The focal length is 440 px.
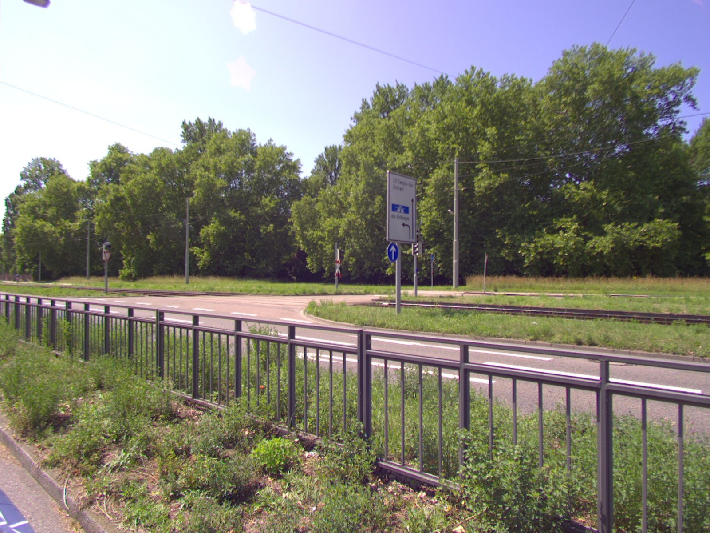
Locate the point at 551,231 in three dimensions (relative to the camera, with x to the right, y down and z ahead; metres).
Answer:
(17.64, -3.09, 40.81)

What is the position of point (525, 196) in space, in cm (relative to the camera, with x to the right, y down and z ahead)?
(1698, -684, 4511)

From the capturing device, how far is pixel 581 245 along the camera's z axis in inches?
1492

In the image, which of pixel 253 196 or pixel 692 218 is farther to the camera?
pixel 253 196

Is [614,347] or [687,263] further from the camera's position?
[687,263]

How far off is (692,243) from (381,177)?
96.1 feet

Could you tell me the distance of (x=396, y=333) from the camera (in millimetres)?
12550

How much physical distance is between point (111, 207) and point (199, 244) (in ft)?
46.8

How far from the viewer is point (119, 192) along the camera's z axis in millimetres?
67337

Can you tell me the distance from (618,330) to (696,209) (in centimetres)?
4164

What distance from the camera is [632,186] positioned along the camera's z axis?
41151mm

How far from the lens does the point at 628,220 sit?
42419 mm

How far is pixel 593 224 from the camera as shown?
131 feet

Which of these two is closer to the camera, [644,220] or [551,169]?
[644,220]

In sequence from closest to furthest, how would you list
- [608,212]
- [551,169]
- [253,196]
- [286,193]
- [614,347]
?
[614,347], [608,212], [551,169], [253,196], [286,193]

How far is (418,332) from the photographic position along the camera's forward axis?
12.1m

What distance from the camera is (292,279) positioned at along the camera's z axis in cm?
6863

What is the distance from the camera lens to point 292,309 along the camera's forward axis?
62.6ft

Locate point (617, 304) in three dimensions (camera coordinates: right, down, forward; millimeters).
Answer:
(10516, 1480, 18389)

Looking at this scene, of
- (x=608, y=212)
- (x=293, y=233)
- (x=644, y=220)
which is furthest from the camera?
(x=293, y=233)

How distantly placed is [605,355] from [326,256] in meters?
49.8

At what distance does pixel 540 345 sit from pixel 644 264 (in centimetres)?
3524

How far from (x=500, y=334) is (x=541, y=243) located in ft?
98.2
